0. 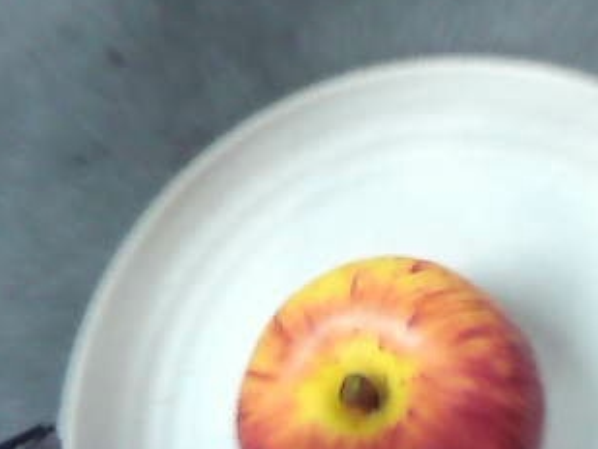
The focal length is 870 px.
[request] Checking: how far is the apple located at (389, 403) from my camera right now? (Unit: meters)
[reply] roughly 0.175 m
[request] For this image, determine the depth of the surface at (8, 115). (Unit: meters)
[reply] roughly 0.307 m
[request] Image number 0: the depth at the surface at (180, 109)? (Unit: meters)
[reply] roughly 0.295 m
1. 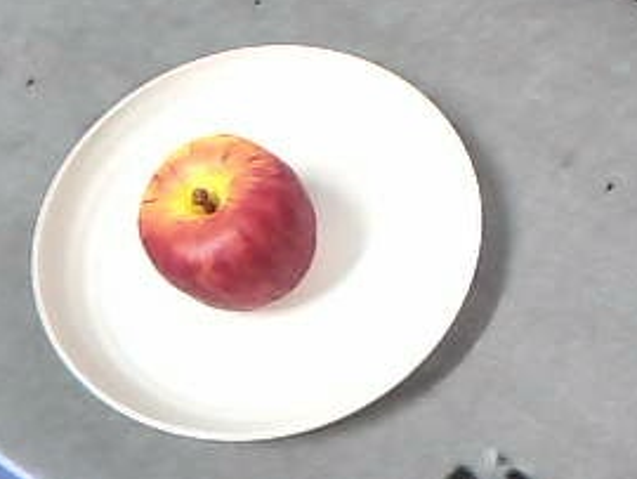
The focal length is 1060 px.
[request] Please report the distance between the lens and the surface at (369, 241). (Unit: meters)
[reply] roughly 0.500 m
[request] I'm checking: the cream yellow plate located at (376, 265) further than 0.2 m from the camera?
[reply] yep
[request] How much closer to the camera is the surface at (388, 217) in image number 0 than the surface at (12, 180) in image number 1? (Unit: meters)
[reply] 0.289 m
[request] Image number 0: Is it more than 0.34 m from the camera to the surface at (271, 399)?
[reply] nope
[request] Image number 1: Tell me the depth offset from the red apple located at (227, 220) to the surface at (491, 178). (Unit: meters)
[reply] roughly 0.067 m
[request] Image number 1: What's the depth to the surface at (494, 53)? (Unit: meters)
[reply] roughly 0.544 m
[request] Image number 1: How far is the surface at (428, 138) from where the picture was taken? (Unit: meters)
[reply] roughly 0.507 m
